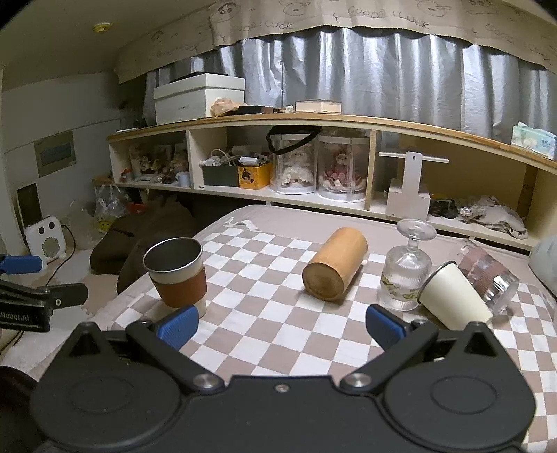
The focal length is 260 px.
Of the point at (304, 168) and the wooden cylinder @ (335, 267), which lies nearer to the camera? the wooden cylinder @ (335, 267)
Has the point at (275, 360) got more than 220 mm of space between it and the camera? Yes or no? yes
how far the wooden cylinder @ (335, 267) from the cream cup @ (454, 300)
Give it in millimeters. roughly 174 mm
How far into the scene is the cream cup @ (454, 300), counting from the camera? Give it in millimeters. roughly 282 mm
What depth does the camera see the point at (437, 249) at? Give it in millimeters. roughly 564 mm
What distance separates the point at (479, 114) from the camera? Give it in millimeters. roughly 686 mm
Tell me: the point at (320, 162) or the point at (293, 117), which is nearer the camera? the point at (293, 117)
If you stretched a string from the point at (275, 360) straight to the point at (491, 154), how long would it be? Give it in millimeters. roughly 983 mm
